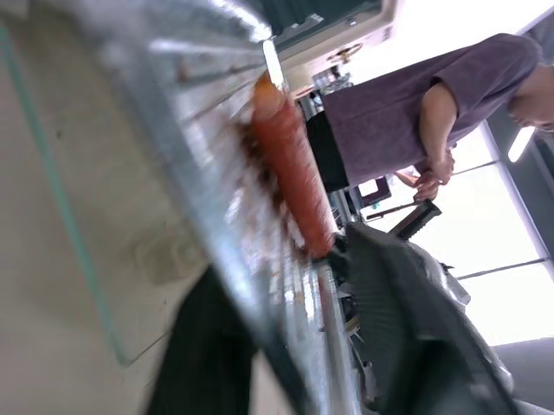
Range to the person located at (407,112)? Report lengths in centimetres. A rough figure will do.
93 cm.

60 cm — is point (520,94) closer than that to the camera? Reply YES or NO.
NO

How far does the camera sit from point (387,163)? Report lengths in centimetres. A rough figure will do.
That's 97 cm.

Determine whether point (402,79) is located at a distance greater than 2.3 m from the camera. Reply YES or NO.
NO

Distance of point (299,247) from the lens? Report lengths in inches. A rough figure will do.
That's 6 in.

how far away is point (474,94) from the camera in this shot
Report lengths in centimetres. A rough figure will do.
It's roughly 90 cm from the lens.

